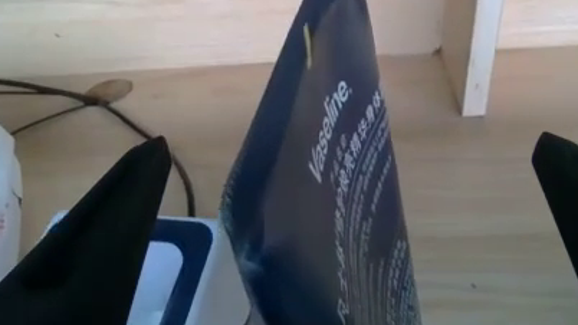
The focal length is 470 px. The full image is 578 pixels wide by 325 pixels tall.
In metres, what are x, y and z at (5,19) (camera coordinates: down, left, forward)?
(-0.142, 0.280, 0.485)

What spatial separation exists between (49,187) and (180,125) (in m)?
0.11

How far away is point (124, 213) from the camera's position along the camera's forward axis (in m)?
0.09

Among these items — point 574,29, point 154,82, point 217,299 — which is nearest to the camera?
point 217,299

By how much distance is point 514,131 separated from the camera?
1.130 ft

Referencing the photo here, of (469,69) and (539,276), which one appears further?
(469,69)

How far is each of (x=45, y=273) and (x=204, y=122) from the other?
345 millimetres

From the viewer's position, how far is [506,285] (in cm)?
25.3

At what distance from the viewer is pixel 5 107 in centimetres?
48.3

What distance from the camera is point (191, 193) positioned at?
354 millimetres

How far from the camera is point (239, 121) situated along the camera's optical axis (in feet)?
1.35

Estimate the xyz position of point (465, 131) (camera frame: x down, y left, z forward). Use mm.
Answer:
(-24, -136, 354)

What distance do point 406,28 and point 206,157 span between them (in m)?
0.22

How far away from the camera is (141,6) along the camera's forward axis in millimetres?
455

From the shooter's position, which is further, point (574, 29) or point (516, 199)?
point (574, 29)

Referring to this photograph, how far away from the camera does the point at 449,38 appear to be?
15.83 inches

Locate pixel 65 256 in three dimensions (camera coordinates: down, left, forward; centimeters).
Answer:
(1.6, 3.8, 8.2)

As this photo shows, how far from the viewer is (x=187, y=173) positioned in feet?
1.22

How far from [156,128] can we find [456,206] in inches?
10.40

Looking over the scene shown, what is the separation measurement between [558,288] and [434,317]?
2.77 inches

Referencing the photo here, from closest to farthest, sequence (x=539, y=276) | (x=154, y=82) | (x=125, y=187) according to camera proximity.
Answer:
1. (x=125, y=187)
2. (x=539, y=276)
3. (x=154, y=82)

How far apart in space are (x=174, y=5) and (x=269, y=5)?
90mm
